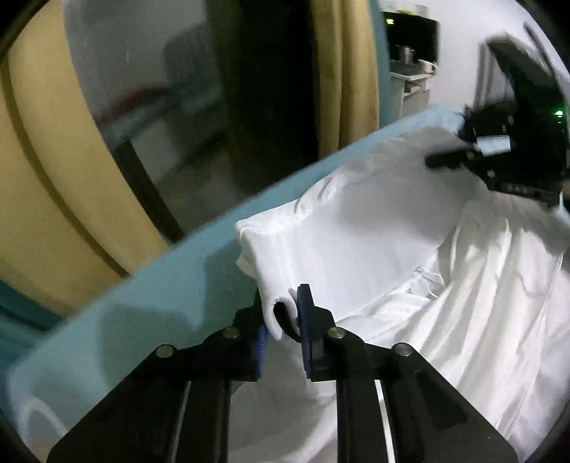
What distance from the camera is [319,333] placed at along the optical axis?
0.078 metres

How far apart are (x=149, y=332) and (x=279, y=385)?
0.114m

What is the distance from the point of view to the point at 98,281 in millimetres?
196

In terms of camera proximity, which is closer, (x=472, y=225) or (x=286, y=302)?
(x=286, y=302)

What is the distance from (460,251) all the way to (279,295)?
175 mm

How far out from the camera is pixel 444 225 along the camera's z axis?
6.72 inches

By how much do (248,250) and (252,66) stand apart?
0.834 m

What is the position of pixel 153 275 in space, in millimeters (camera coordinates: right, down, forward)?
(-124, 42, 184)

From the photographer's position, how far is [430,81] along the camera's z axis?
1.007m

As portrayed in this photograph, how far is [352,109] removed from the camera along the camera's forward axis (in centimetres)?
61.6

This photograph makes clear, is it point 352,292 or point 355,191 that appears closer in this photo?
point 352,292

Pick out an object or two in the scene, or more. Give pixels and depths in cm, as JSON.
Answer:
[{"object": "blue worktop", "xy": [150, 285], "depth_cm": 17.7}, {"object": "white garment", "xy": [374, 232], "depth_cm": 17.0}]

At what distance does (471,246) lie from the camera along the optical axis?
151 millimetres

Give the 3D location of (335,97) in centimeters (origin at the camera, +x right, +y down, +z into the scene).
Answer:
(17.2, -44.0, 61.1)

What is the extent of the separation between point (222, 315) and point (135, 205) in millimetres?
153

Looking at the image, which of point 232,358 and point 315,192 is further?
point 315,192

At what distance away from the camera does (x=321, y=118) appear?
0.708 meters

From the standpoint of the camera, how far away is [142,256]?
20.8 centimetres
